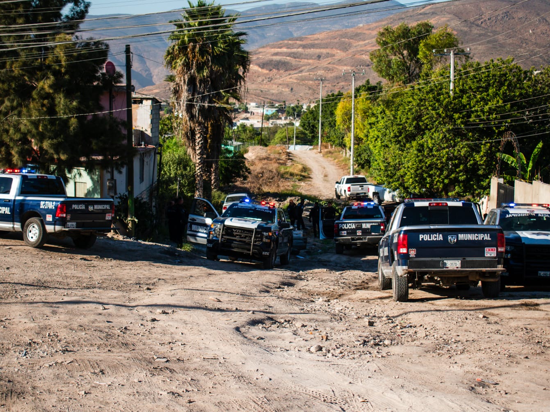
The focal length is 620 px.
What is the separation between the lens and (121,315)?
915cm

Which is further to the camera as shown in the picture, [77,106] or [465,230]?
[77,106]

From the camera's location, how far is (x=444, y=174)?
109 ft

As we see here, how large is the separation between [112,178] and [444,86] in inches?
851

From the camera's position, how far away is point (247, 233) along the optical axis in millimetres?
17050

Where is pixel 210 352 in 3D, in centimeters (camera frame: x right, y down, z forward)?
(-77, 175, 742)

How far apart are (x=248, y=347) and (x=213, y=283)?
529cm

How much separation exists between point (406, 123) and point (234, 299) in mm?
27424

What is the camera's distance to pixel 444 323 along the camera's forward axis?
927 cm

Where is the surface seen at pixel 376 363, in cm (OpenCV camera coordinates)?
(120, 185, 731)

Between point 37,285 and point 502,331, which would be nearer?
point 502,331

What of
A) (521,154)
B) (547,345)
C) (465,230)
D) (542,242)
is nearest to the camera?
(547,345)

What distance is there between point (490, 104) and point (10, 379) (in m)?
31.6

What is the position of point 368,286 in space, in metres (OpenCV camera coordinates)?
(2.09, 1.81, 13.92)

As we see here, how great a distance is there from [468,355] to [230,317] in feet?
11.7

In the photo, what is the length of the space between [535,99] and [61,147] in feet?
81.1

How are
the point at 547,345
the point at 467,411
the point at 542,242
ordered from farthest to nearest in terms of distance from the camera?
the point at 542,242, the point at 547,345, the point at 467,411

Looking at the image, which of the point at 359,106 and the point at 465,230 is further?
the point at 359,106

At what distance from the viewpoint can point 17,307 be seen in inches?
360

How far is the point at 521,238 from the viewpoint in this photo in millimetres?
12851

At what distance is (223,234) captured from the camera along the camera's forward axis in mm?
17318

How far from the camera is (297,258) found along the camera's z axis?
70.2ft

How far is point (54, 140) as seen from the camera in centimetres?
1978
